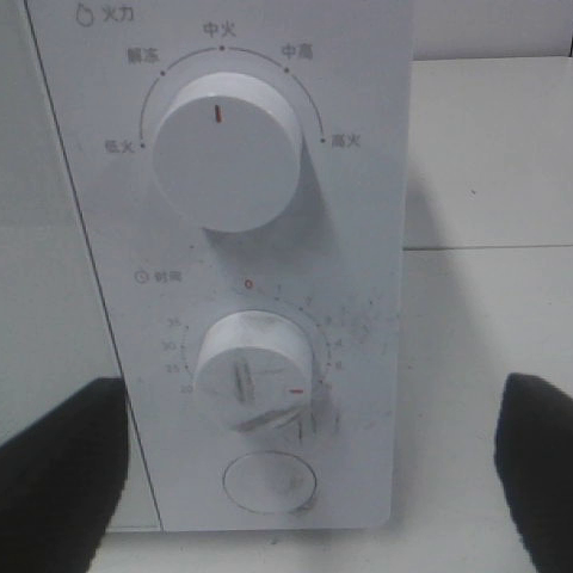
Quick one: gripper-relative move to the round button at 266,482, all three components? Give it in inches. left by 0.6, then down by 3.4, then forward by 3.2
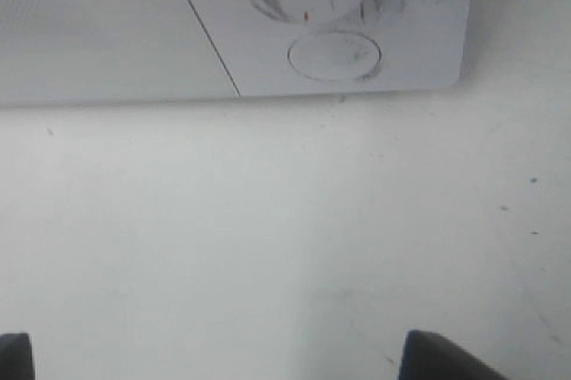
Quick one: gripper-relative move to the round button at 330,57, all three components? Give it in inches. right by 1.9, then up by 2.0, then forward by 5.3
